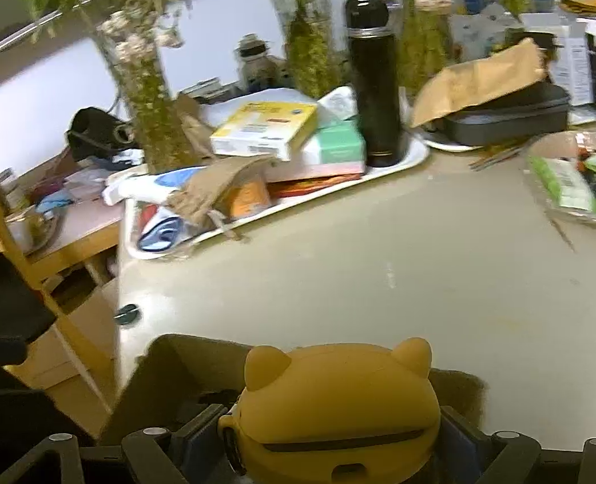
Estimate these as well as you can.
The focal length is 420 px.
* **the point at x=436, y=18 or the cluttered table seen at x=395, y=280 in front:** cluttered table seen at x=395, y=280
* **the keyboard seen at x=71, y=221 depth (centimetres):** Not in this picture
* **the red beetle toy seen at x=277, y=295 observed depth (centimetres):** Red beetle toy not found
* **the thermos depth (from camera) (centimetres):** 52.6
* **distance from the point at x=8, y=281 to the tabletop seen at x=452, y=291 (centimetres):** 64.1
